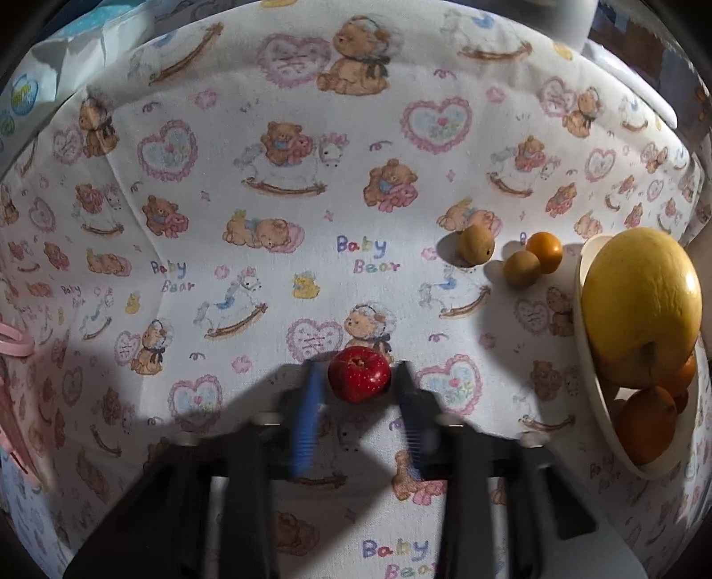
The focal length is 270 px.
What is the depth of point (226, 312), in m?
0.147
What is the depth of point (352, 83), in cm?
8.8
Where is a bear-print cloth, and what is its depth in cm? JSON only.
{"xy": [267, 250], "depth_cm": 16.0}
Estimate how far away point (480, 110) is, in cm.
9.9
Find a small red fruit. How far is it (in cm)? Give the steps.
Pixel: (359, 374)
Edge pixels: (331, 385), (386, 360)
Size in the image = sqrt((386 - 331)^2 + (385 - 360)^2) = 60 px
Physical size ≈ 2.7 cm
Distance = focal length * physical size / size in the image = 270 * 2.7 / 60 = 12.2 cm
